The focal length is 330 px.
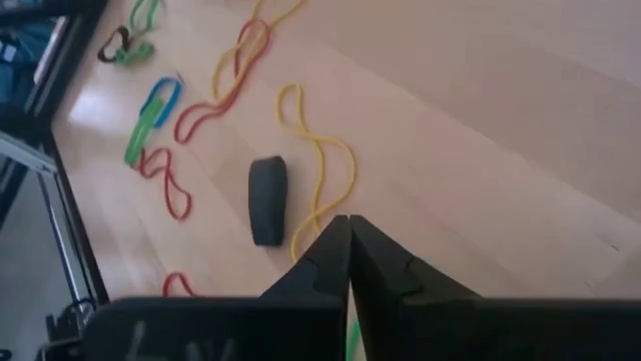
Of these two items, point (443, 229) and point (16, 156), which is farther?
point (16, 156)

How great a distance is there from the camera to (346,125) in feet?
0.69

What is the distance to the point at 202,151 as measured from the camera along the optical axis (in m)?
0.29

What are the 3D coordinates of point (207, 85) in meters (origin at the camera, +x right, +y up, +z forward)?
(-0.104, 0.087, 0.306)

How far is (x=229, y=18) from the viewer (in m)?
0.31

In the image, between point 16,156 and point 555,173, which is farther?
point 16,156

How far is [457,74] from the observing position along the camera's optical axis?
17.6 cm

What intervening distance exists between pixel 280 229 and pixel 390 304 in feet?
0.51

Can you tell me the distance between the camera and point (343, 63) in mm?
221

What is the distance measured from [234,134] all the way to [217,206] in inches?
2.37

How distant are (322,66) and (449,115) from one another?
0.326 feet

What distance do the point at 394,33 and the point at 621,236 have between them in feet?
0.51

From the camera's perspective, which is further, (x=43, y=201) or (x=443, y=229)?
(x=43, y=201)

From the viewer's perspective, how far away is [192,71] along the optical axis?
0.33 metres

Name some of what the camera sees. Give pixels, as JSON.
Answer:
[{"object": "yellow band", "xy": [327, 164]}, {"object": "flat black band", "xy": [266, 201]}]

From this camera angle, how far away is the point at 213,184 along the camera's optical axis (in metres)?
0.27

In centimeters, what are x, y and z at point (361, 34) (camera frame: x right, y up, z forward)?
(2.9, 9.6, 21.7)

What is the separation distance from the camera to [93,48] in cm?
49.2
